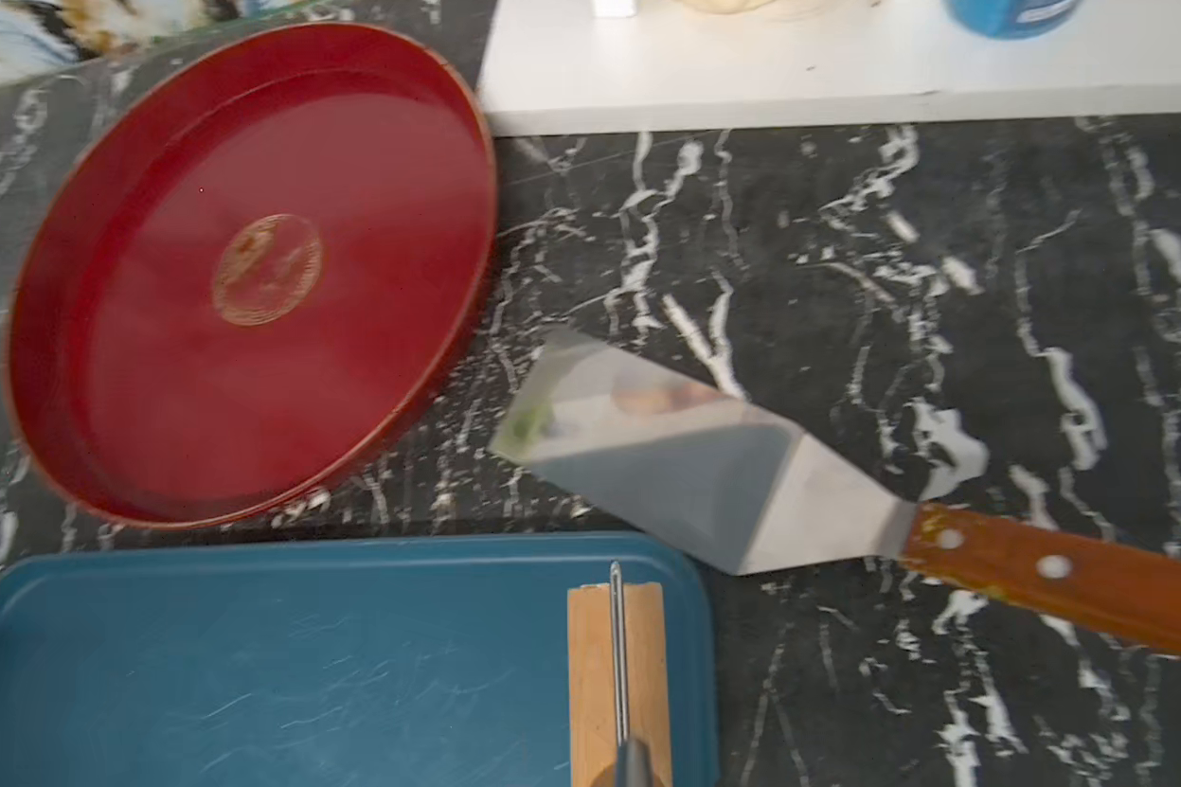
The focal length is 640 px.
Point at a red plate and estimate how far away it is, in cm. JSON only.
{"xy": [251, 287], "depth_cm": 37.7}
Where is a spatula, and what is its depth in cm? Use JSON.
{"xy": [687, 460], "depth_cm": 29.4}
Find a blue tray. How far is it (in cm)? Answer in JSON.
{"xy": [308, 701], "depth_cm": 29.0}
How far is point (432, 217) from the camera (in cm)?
36.0
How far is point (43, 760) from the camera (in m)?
0.31
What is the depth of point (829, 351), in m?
0.30
